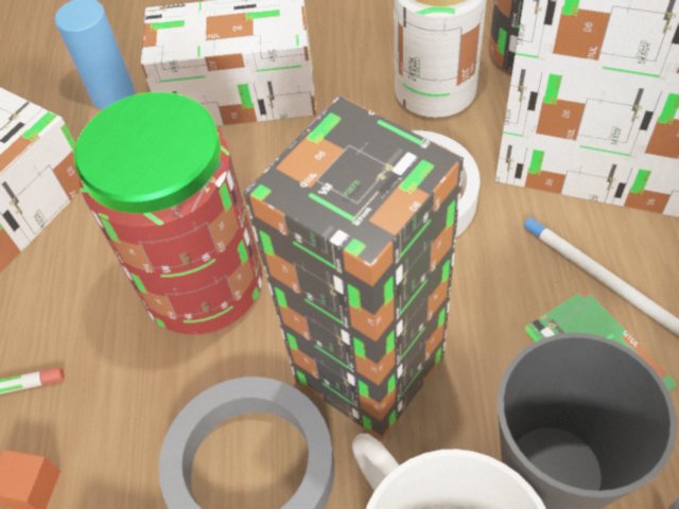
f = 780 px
How far from the camera would you say the cube at pixel (25, 480) is?
(1) 207 cm
(2) 22 cm
(3) 98 cm
(4) 46 cm
Answer: (4) 46 cm
The cylinder at pixel (94, 52) or the mug at pixel (440, 480): which one is nearer the camera?
(1) the cylinder
(2) the mug
Answer: (2) the mug
Quick one: depth of the box at pixel (232, 57)?
(1) 272 cm
(2) 126 cm
(3) 59 cm
Answer: (3) 59 cm
From where the camera is, is point (53, 348) the more distant one compared to point (483, 86)?
(1) No
(2) Yes
Answer: (1) No
